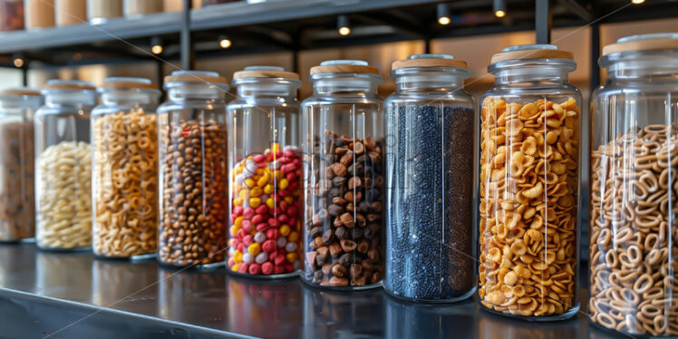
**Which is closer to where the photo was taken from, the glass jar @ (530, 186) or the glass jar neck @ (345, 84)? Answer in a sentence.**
That would be the glass jar.

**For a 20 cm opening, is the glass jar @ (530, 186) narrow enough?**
yes

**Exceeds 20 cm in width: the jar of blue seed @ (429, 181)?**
no

